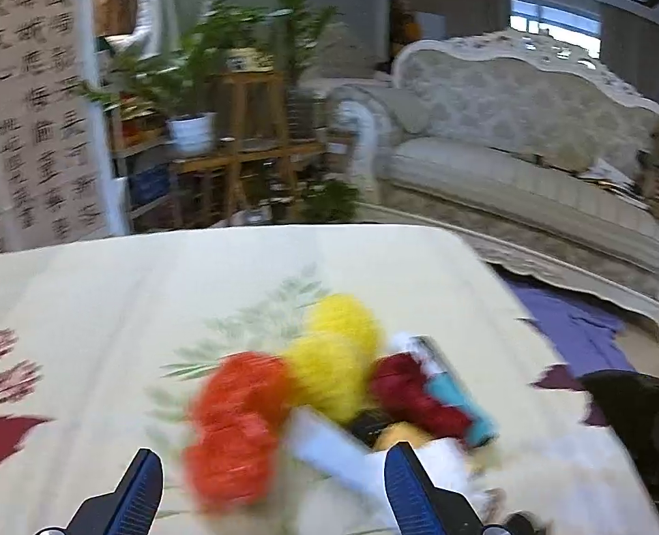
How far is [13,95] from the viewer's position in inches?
29.75

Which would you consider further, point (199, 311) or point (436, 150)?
point (436, 150)

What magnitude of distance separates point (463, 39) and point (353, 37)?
198.9 centimetres

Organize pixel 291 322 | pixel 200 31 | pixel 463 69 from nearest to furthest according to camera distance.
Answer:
pixel 291 322 < pixel 200 31 < pixel 463 69

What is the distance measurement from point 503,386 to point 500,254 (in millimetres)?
1535

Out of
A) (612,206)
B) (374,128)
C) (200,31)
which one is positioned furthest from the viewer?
(374,128)

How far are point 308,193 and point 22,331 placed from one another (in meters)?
1.46

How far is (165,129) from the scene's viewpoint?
1.38 meters

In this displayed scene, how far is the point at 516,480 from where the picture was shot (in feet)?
0.62

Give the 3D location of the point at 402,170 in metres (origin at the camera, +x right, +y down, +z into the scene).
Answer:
(0.307, -0.411, 1.712)

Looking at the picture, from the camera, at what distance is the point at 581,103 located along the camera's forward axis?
1794mm

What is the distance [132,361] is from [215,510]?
12.8 cm

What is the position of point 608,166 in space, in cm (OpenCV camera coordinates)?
(138.9, -57.0, 170.6)

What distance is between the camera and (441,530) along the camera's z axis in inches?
2.84

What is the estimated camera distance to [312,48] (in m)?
1.41

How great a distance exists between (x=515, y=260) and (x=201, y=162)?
1.26m

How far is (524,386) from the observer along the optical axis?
0.827ft

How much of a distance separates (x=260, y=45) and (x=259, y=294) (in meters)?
1.29

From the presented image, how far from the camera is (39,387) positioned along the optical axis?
0.22m

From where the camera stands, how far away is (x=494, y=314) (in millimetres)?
326

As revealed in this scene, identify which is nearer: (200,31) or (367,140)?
(200,31)

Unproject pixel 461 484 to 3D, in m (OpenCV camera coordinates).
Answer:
(0.053, 0.080, 0.139)

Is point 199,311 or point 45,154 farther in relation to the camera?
point 45,154
